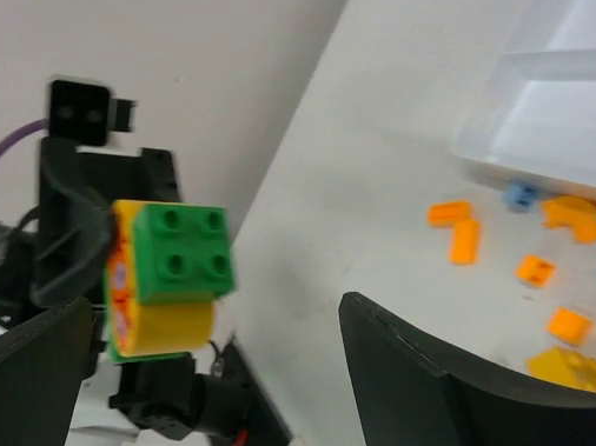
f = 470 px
To avoid crossing, the arm entering from the image's left edge should take which object, the studded green brick at pixel 180,240 or the yellow lego at pixel 561,366? Answer: the studded green brick
If you kept only the pixel columns with index above width / 2, would the studded green brick at pixel 180,240 still be visible? Answer: no
